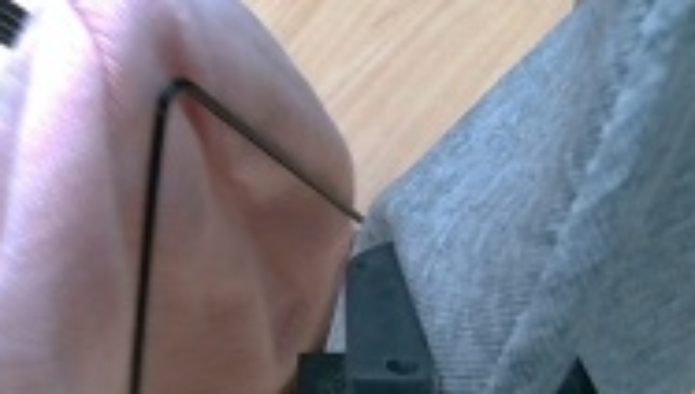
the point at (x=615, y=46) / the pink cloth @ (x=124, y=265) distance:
137 mm.
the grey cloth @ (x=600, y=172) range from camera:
78 mm.
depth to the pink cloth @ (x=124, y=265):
187 mm.
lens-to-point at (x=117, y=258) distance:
180 mm.
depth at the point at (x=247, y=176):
233 mm.
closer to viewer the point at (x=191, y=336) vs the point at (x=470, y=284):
The point at (x=470, y=284).
